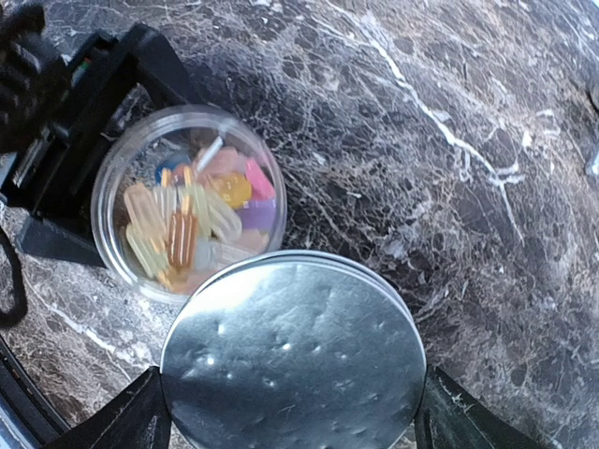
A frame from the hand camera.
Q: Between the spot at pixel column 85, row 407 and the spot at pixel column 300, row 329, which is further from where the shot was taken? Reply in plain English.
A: Seen from the camera, of the spot at pixel column 300, row 329 and the spot at pixel column 85, row 407 the further one is the spot at pixel column 85, row 407.
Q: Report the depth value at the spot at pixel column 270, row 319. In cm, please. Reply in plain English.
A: Measured from the camera, the spot at pixel column 270, row 319 is 8.7 cm away.
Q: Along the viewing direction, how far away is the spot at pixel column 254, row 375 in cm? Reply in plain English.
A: Seen from the camera, the spot at pixel column 254, row 375 lies at a depth of 8.7 cm.
